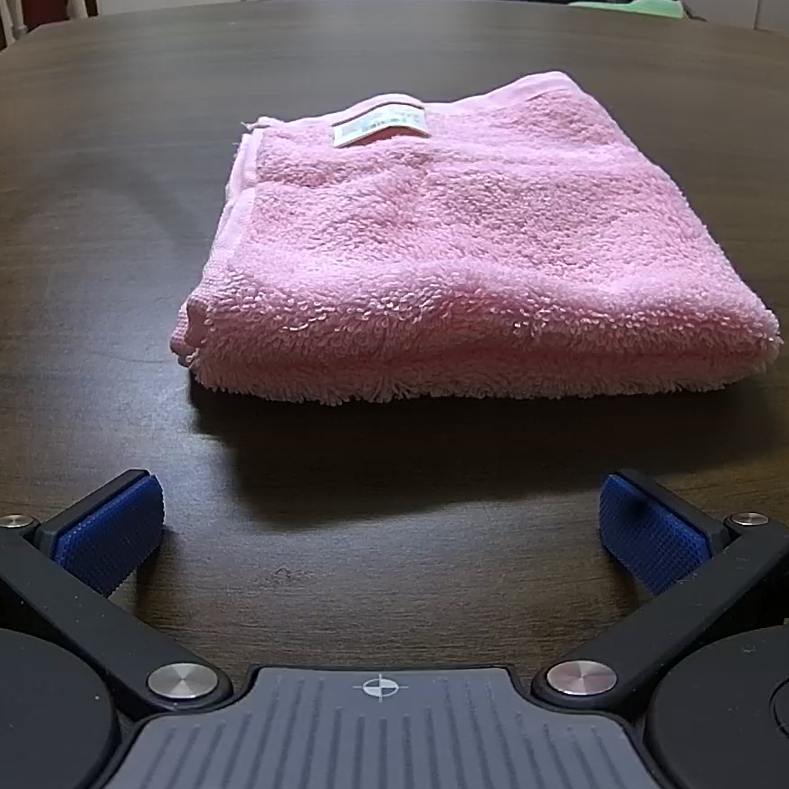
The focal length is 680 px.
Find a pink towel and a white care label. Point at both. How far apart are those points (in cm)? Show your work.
Pink towel: at (612, 294), depth ≈ 16.8 cm
White care label: at (395, 115), depth ≈ 26.4 cm
Difference across the image ≈ 9.4 cm
Depth difference = 26.4 - 16.8 = 9.6 cm
Distance = √(difference across the image² + depth difference²) = √(9.4² + 9.6²) = 13.4 cm
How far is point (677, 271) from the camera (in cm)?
18.1
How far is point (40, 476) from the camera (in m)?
0.157
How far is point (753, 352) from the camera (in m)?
0.169
